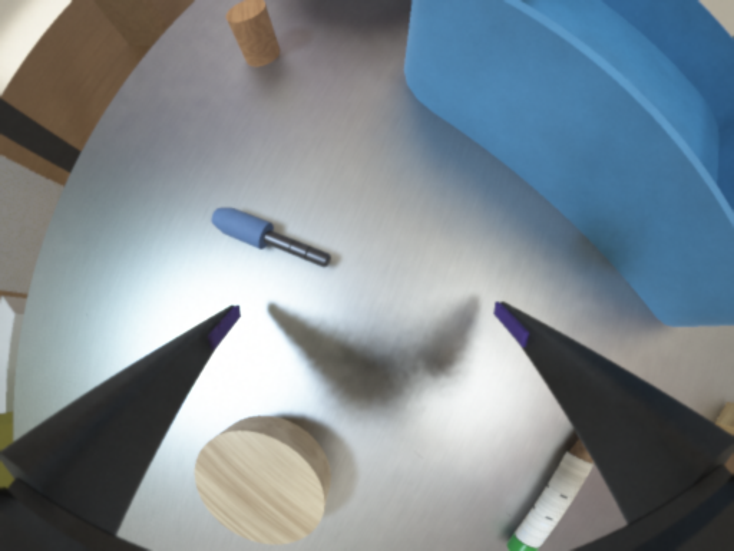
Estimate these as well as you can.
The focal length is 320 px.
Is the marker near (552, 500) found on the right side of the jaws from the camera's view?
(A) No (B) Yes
B

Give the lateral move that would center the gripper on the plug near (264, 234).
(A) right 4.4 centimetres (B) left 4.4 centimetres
B

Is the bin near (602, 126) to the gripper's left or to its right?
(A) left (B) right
B

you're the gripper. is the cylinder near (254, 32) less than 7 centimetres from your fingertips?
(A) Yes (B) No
B

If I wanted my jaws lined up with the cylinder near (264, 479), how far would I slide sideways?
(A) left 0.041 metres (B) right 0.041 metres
A

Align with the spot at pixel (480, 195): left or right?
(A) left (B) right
B

